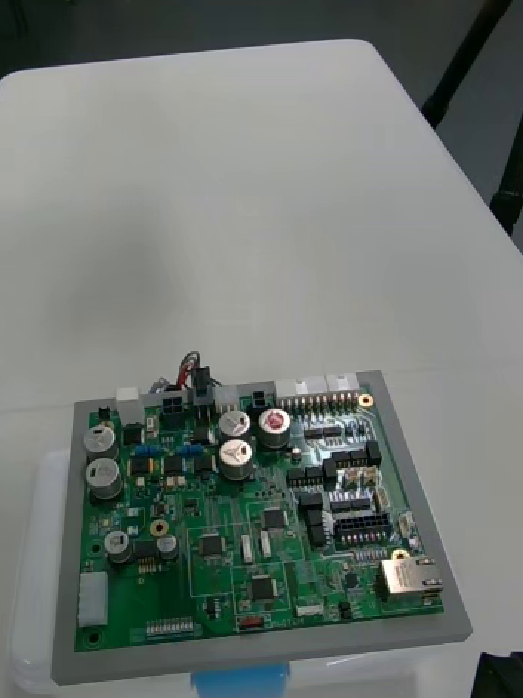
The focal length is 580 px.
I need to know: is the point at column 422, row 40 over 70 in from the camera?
Yes.

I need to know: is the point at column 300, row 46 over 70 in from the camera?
No.

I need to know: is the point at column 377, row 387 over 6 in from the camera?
Yes.

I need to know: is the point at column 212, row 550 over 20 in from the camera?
No.

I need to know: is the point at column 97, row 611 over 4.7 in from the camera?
Yes.

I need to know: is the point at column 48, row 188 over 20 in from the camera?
Yes.

